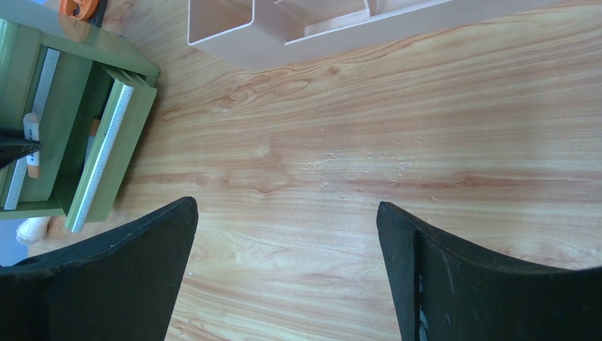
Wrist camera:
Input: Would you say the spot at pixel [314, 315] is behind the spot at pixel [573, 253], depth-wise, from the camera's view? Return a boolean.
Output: True
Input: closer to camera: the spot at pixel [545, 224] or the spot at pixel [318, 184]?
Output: spot at pixel [545, 224]
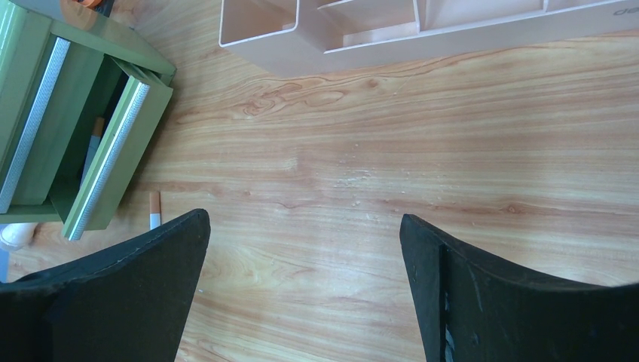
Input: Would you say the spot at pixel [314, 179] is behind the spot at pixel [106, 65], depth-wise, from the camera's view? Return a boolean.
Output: False
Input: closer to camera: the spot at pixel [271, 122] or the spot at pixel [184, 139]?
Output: spot at pixel [271, 122]
